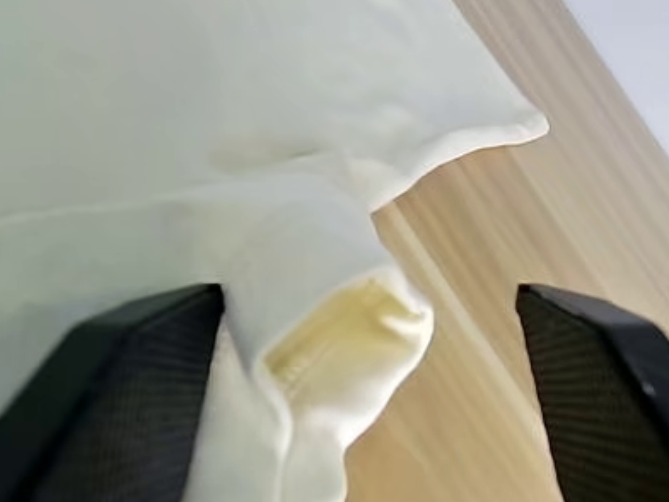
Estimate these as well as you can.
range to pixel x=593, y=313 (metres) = 0.077
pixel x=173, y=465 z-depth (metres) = 0.081
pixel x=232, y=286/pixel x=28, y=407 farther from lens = pixel x=232, y=286
